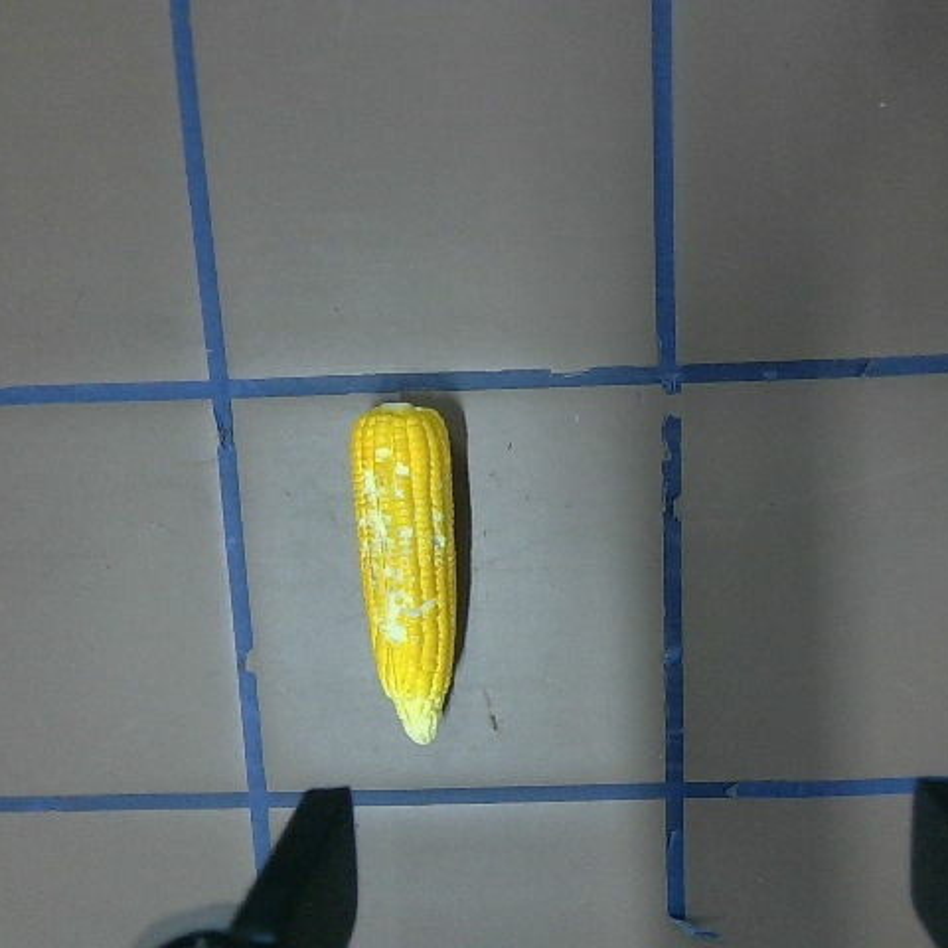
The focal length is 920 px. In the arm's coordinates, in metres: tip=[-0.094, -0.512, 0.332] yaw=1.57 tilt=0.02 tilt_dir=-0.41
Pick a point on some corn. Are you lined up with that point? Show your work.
Corn: pixel (401, 465)
Spot straight below the gripper: (586, 505)
Offset right in the image ≈ -0.089 m
Offset up in the image ≈ 0.029 m
Image right, in the arm's axes = (cos(yaw), sin(yaw)) = (cos(1.57), sin(1.57)) = (0.001, 1.000)
Image up, in the arm's axes = (-sin(yaw), cos(yaw)) = (-1.000, 0.001)
Move = offset right × image right + offset up × image up = -0.089 × (0.001, 1.000) + 0.029 × (-1.000, 0.001) = (-0.029, -0.089) m
New position = tip + move = (-0.094, -0.512) + (-0.029, -0.089) = (-0.123, -0.601) m
Distance to move = √((-0.029)² + (-0.089)²) = 0.094 m
Lined up (within 0.02 m)? 0.094 ≥ 0.02, so no
